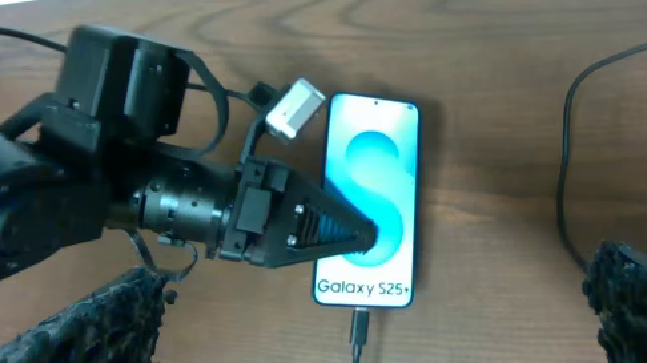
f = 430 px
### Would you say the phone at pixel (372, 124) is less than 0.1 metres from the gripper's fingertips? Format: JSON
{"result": false}

